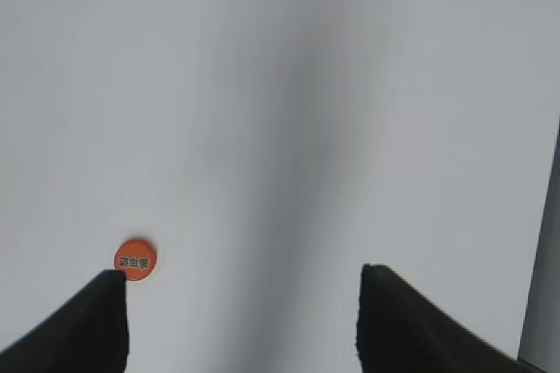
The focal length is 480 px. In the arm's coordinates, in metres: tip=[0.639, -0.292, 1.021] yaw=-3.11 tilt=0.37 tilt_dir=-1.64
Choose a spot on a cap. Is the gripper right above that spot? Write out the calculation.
Cap: pixel (135, 259)
Going straight down, the gripper lands at: (228, 217)
Offset right in the picture ≈ -0.069 m
Offset up in the picture ≈ -0.030 m
Picture right, in the arm's axes = (cos(yaw), sin(yaw)) = (cos(-3.11), sin(-3.11)) = (-1.000, -0.032)
Picture up, in the arm's axes = (-sin(yaw), cos(yaw)) = (0.032, -1.000)
Move = offset right * picture right + offset up * picture up = -0.069 * (-1.000, -0.032) + (-0.030) * (0.032, -1.000) = (0.068, 0.032) m
Goal = tip + move = (0.639, -0.292) + (0.068, 0.032) = (0.707, -0.260) m
Length of the move = sqrt(0.068^2 + 0.032^2) = 0.075 m
Lined up (within 0.02 m)? 0.075 >= 0.02, so no
